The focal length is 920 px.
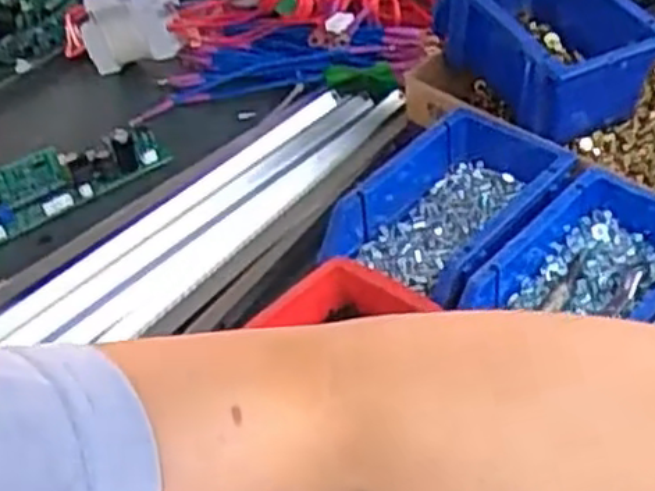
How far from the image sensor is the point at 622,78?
0.646 meters

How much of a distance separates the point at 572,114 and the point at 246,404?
47.3 cm

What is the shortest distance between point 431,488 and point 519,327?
0.169 feet

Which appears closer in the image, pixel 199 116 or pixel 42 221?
pixel 42 221

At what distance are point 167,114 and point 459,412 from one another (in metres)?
0.626

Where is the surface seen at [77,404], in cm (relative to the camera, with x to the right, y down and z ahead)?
(-6.1, 3.9, 22.9)

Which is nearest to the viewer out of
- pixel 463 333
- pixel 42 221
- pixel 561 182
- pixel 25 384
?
pixel 25 384

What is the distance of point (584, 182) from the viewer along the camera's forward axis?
0.598 meters

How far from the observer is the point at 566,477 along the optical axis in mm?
224

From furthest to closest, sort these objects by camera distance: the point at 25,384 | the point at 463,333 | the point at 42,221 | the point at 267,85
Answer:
the point at 267,85 > the point at 42,221 > the point at 463,333 > the point at 25,384

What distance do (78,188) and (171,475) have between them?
53.7 centimetres

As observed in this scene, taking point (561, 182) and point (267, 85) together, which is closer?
point (561, 182)

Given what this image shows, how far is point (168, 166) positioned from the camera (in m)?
0.765

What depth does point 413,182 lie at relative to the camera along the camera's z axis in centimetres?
65.9

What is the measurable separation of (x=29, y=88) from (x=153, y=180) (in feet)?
0.686

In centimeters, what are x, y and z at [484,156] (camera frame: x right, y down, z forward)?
(11.3, -6.3, 66.2)

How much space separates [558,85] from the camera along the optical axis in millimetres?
618

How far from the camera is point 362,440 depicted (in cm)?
24.9

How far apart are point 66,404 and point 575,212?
439 millimetres

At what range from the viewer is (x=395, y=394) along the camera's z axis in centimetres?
24.9

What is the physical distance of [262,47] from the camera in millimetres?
850

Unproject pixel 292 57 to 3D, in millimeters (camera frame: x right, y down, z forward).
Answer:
(-29, -163, 824)

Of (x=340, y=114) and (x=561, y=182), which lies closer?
(x=561, y=182)
